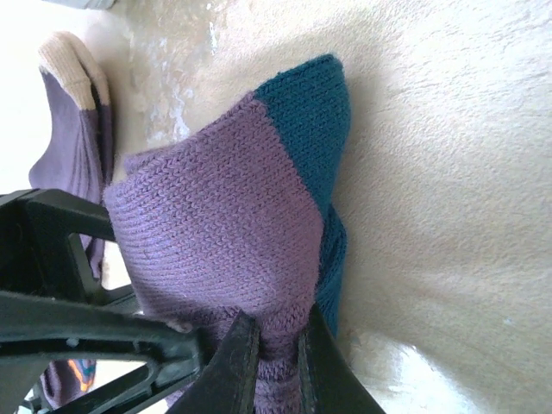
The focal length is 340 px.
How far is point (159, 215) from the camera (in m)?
0.074
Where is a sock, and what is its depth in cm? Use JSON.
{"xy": [219, 213], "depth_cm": 7.3}
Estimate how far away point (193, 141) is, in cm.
7.1
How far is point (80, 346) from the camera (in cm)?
8.2
